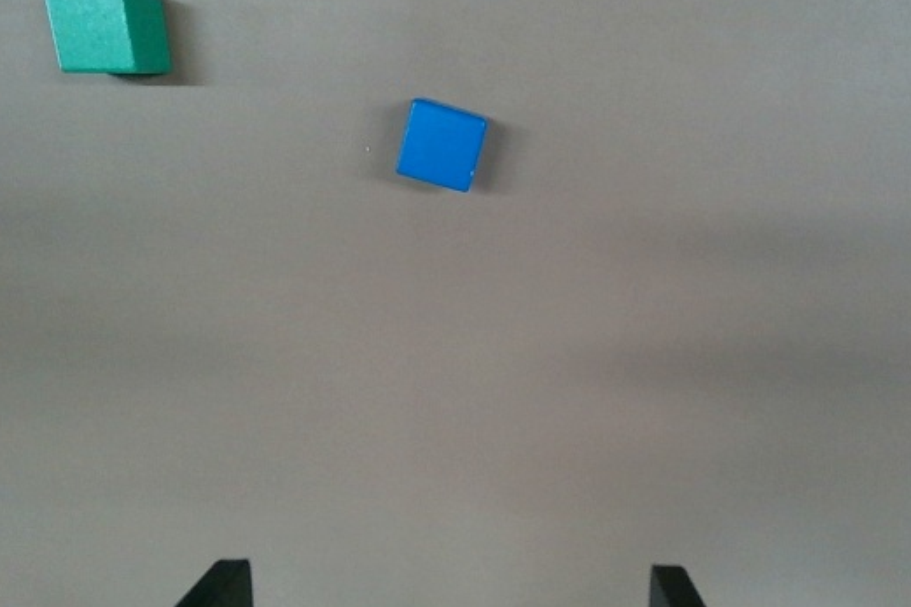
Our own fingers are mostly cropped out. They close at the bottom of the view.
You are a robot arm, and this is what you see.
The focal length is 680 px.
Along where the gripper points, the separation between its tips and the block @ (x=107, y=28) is 276 mm.
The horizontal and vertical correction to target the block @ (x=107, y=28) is 229 mm left and 217 mm up.
